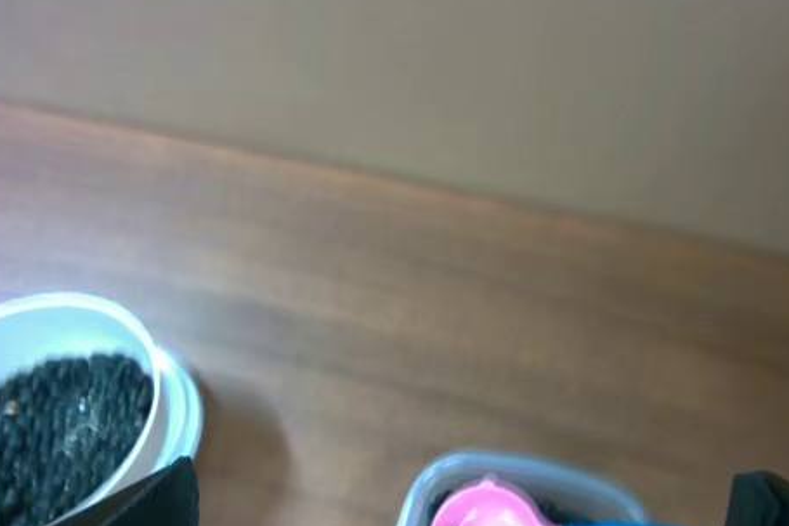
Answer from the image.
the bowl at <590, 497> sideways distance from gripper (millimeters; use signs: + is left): -77
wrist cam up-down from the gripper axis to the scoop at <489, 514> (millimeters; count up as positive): -222
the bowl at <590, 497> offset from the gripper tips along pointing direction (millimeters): 208
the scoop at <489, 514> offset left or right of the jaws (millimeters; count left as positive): -11
